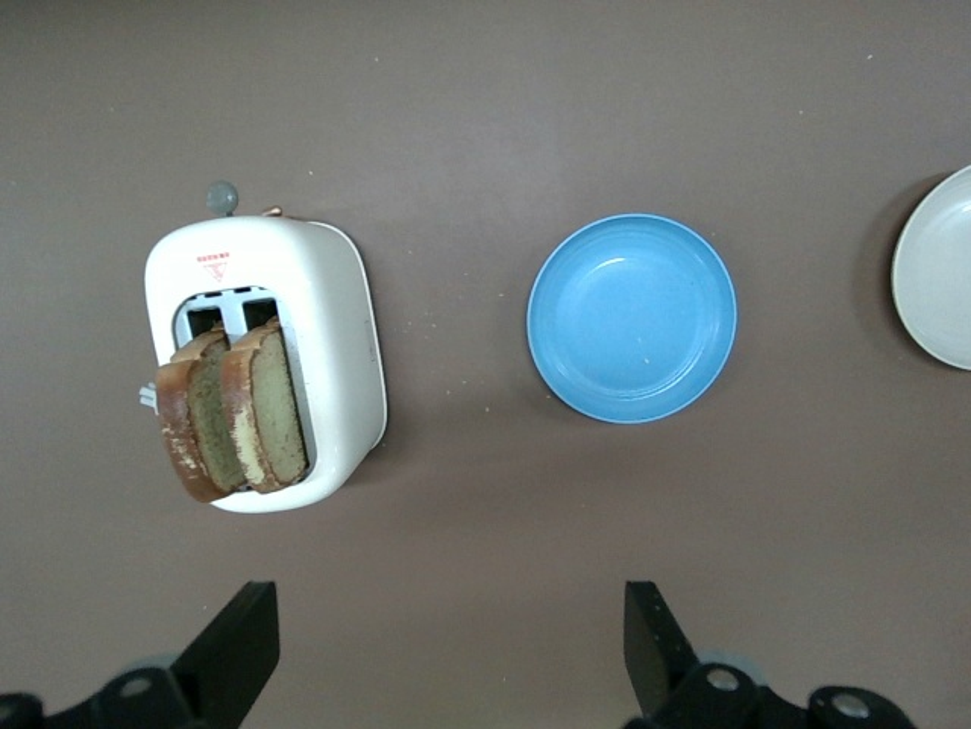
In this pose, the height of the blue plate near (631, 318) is 0.7 inches.
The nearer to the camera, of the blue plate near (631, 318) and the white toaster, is the white toaster.
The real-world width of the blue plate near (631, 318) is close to 7.8 inches.
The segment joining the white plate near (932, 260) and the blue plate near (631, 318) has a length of 11.4 inches.
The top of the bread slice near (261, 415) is 9.2 inches above the work surface.
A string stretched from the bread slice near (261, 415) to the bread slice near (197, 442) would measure 1.7 inches.
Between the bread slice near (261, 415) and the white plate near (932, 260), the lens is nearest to the bread slice.
